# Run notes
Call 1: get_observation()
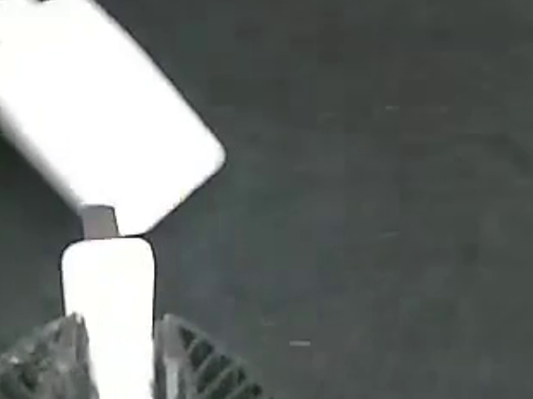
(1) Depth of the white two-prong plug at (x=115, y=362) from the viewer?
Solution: Approx. 121 millimetres.
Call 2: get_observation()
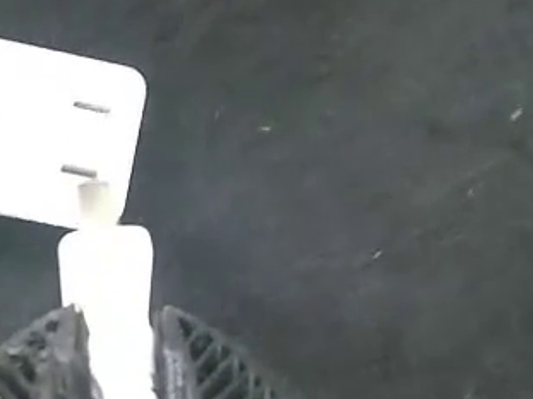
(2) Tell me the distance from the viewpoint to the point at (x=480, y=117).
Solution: Approx. 177 millimetres.
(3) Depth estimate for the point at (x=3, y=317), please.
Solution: Approx. 160 millimetres.
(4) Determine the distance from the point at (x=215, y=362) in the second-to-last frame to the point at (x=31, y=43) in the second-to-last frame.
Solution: Approx. 84 millimetres.
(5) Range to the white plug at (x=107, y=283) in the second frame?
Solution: Approx. 125 millimetres.
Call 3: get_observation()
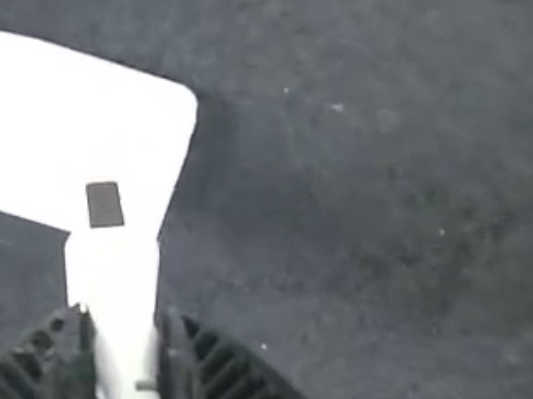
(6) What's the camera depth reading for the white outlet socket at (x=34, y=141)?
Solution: Approx. 139 millimetres.
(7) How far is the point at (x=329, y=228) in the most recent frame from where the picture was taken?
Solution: Approx. 173 millimetres.
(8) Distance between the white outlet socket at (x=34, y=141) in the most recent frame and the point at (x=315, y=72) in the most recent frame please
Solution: Approx. 55 millimetres.
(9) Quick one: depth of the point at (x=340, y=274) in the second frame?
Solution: Approx. 175 millimetres.
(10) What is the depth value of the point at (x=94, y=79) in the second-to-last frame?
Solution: Approx. 139 millimetres.
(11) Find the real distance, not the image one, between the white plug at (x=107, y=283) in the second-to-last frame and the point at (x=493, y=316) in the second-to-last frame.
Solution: Approx. 98 millimetres.
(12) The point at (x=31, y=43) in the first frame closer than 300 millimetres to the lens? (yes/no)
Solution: Yes.
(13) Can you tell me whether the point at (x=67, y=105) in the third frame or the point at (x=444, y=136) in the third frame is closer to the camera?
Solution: The point at (x=67, y=105) in the third frame.
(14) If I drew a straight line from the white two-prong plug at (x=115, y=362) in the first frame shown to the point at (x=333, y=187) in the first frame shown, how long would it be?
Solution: Approx. 101 millimetres.
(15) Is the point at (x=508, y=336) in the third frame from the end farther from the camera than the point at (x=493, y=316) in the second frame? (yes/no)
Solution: Yes.
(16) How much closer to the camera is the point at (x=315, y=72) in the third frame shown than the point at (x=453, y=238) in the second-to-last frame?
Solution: 27 millimetres.
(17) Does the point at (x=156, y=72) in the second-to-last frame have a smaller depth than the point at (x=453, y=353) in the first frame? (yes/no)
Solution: Yes.
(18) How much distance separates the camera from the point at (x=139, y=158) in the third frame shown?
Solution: Approx. 139 millimetres.
